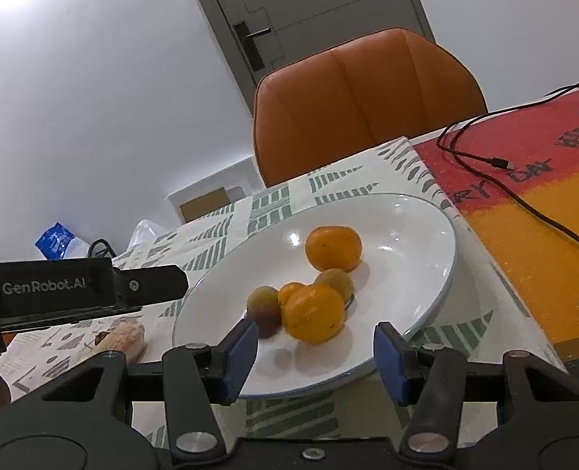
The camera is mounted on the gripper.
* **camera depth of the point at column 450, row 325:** 0.213 m
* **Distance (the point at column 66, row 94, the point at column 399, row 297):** 1.976 m
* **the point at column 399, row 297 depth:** 0.247 m
